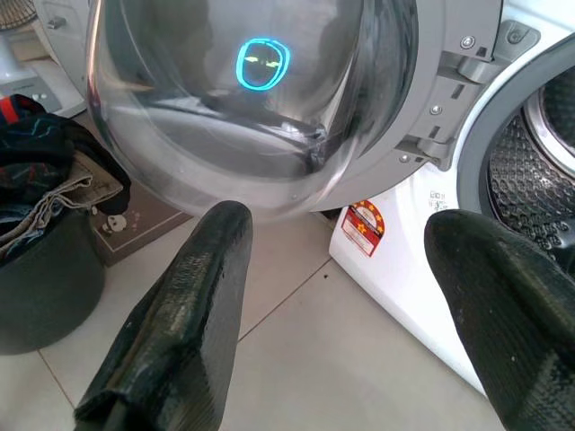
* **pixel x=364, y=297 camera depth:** 28.2 in
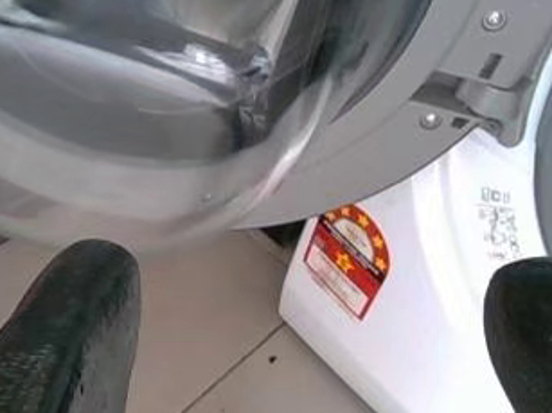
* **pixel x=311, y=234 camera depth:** 23.5 in
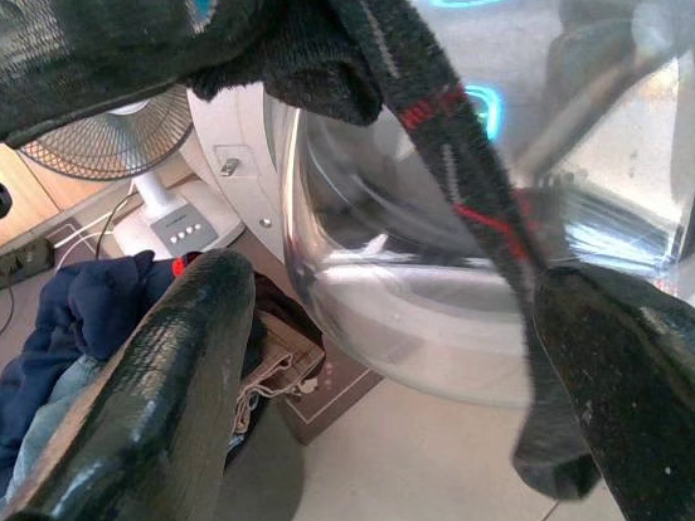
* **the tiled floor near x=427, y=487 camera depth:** 25.9 in
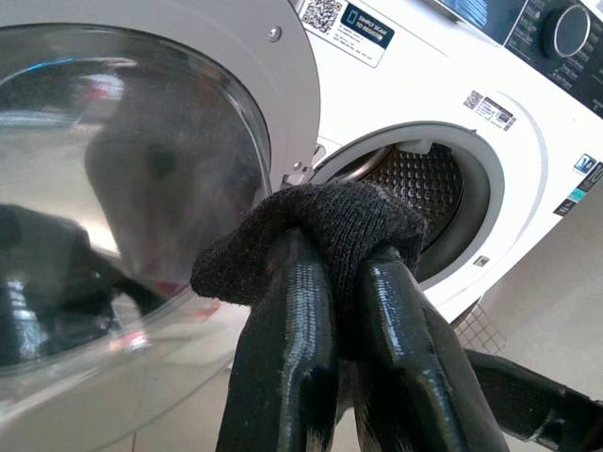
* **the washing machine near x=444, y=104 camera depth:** 17.8 in
